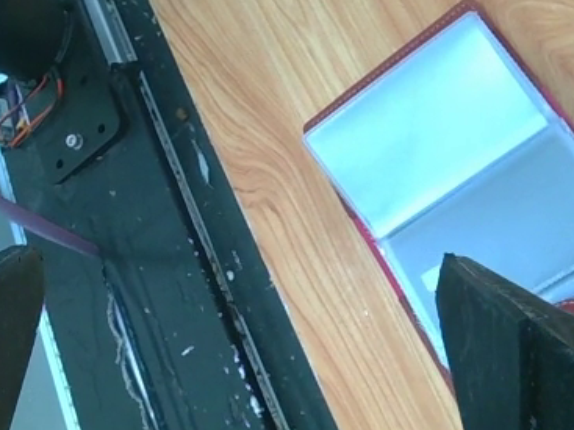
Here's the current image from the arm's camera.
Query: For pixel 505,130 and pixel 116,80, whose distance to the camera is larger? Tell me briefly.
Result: Pixel 116,80 is farther.
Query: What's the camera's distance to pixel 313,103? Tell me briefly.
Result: Maybe 35.1 cm.
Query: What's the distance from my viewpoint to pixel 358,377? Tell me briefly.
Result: About 31.9 cm from the camera.
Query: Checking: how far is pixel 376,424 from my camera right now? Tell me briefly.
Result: I'd estimate 31.2 cm.
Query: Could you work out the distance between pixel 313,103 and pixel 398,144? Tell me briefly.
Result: Around 6.4 cm.
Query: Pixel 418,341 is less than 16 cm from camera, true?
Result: No.
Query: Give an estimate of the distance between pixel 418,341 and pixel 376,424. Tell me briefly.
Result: Approximately 4.3 cm.
